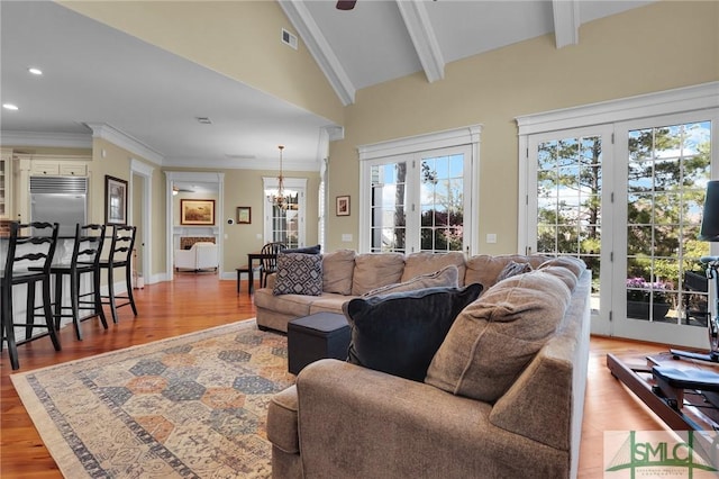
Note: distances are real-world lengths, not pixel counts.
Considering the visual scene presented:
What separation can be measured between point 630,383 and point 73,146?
26.7 feet

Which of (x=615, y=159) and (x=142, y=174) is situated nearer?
(x=615, y=159)

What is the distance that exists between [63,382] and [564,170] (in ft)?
16.3

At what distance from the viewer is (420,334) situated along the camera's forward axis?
114cm

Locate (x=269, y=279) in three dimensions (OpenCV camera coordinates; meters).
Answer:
(-0.99, 0.44, 3.85)

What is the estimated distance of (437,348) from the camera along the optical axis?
44.8 inches

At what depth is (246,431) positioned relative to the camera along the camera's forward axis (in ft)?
6.20

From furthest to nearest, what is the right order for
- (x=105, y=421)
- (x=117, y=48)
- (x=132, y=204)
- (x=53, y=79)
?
(x=132, y=204)
(x=53, y=79)
(x=117, y=48)
(x=105, y=421)

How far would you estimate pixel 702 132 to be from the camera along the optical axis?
335 centimetres

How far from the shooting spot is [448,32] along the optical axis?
4.35 metres

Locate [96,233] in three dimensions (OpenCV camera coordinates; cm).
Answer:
(-437, -10, 586)

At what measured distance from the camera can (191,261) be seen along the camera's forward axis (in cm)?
973

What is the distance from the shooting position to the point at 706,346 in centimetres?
331

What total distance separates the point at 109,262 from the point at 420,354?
4.16 metres

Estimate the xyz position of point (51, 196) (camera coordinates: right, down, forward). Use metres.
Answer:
(-5.00, -0.70, 5.72)

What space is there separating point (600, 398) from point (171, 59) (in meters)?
4.63

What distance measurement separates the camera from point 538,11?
3.84m

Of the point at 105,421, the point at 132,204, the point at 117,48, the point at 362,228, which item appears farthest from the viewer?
the point at 132,204

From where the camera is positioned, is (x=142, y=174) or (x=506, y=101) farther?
(x=142, y=174)

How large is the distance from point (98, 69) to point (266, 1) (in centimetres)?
208

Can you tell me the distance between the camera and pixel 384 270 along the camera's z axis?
142 inches

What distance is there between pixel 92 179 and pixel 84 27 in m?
3.27

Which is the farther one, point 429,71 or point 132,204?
point 132,204
